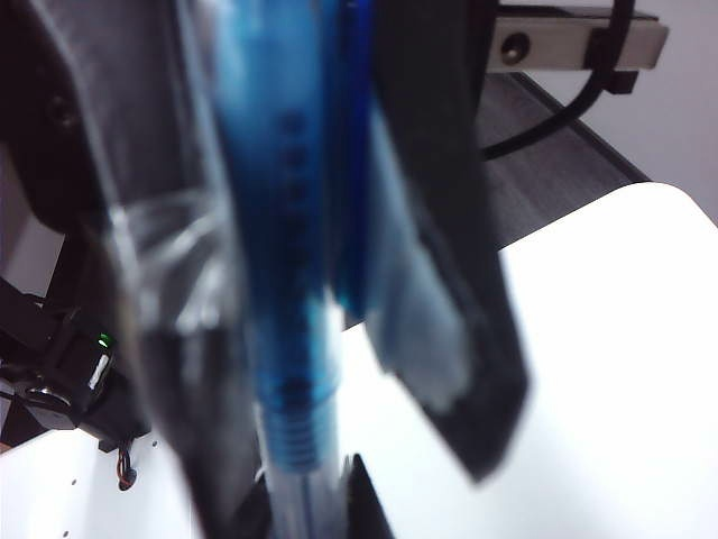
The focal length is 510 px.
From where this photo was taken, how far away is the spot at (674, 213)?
0.517 metres or so.
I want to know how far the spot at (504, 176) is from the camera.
Maybe 1.634 metres.
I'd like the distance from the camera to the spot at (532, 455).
Somewhere near 0.427 metres.
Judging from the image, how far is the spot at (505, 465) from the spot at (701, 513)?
About 0.139 metres, straight-line.
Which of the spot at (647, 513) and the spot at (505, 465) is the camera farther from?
The spot at (505, 465) is deeper.
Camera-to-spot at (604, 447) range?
Somewhere near 0.409 metres.
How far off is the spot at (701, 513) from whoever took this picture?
Roughly 0.358 metres from the viewpoint.
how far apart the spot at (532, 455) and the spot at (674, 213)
My estimate is 0.287 metres.
